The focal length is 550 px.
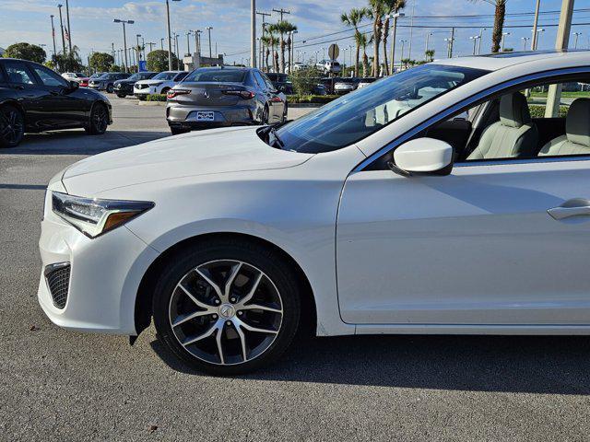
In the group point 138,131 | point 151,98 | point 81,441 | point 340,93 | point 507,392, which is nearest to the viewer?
point 81,441

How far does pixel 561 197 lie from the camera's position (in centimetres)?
261

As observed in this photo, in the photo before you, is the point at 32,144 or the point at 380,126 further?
the point at 32,144

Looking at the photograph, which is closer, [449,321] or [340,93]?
[449,321]

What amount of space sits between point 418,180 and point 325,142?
23.0 inches

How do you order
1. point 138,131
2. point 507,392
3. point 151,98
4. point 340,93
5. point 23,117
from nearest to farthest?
point 507,392, point 23,117, point 138,131, point 151,98, point 340,93

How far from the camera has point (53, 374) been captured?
2830mm

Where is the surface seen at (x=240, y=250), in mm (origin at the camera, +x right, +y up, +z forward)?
(-262, -139, 2621)

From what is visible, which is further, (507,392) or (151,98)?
(151,98)

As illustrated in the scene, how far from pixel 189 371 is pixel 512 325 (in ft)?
5.51

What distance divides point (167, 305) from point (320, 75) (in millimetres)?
30871

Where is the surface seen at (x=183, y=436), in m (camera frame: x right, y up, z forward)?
(-0.48, -0.94, 2.39)

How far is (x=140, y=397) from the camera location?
2664 millimetres

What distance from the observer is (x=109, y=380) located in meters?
2.79

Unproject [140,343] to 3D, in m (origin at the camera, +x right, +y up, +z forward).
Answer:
(-0.89, -0.71, 3.16)

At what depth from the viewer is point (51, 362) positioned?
2939 millimetres

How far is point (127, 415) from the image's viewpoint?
252 centimetres

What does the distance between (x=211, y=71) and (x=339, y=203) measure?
30.3 ft

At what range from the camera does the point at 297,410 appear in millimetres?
2588

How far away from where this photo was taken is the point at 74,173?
3.10 m

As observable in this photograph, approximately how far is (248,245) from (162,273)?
17.4 inches

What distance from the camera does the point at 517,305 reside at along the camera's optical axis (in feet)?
8.93

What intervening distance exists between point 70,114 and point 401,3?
42.4 meters
